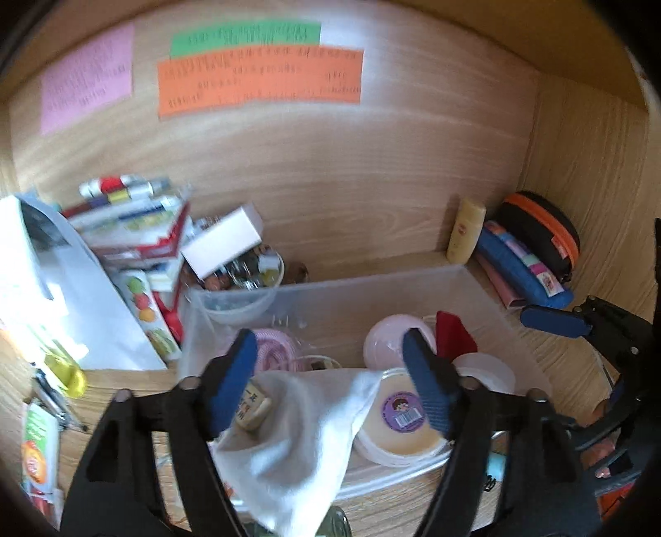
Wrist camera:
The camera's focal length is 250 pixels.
Could you tell me how far apart the point at 543,323 and the white cloth seen at 298,446 really are, in inches?
Answer: 7.0 inches
Which is closer to the camera if you compare the white cloth seen at 298,446 and the point at 543,323?
Answer: The white cloth seen at 298,446
What depth would a depth sensor at the camera report for the point at 260,302, in inches?
Answer: 8.3 inches
Need depth of the point at 524,379 from the camera. I need it in inches.
Answer: 5.8 inches
The point at 449,229 closer than 20 inches to the lens? True or false?
Answer: True
